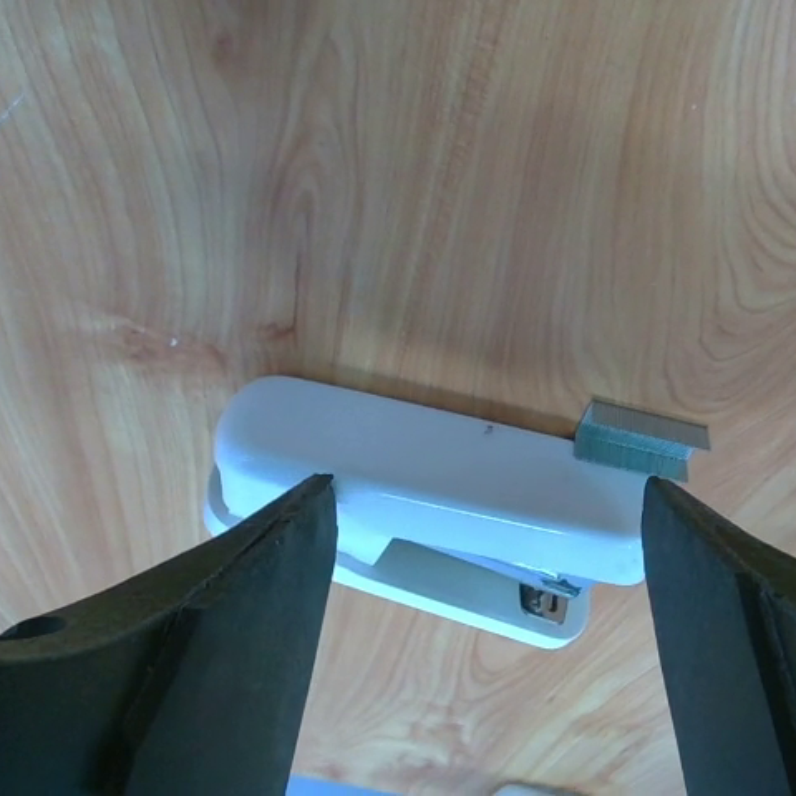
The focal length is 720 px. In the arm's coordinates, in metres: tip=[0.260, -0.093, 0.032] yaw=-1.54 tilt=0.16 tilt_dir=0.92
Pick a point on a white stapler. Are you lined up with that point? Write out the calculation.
White stapler: pixel (490, 523)
Spot straight below the gripper: (491, 471)
Error right in the picture ≈ 0.002 m
Error up in the picture ≈ -0.006 m
Picture right, in the arm's axes = (cos(yaw), sin(yaw)) = (cos(-1.54), sin(-1.54)) = (0.031, -1.000)
Picture up, in the arm's axes = (-sin(yaw), cos(yaw)) = (1.000, 0.031)
Move = error right × picture right + error up × picture up = 0.002 × (0.031, -1.000) + (-0.006) × (1.000, 0.031) = (-0.006, -0.002) m
Goal = tip + move = (0.260, -0.093) + (-0.006, -0.002) = (0.254, -0.095) m
Distance to move = √((-0.006)² + (-0.002)²) = 0.006 m
Lined up (within 0.02 m)? 0.006 < 0.02, so yes
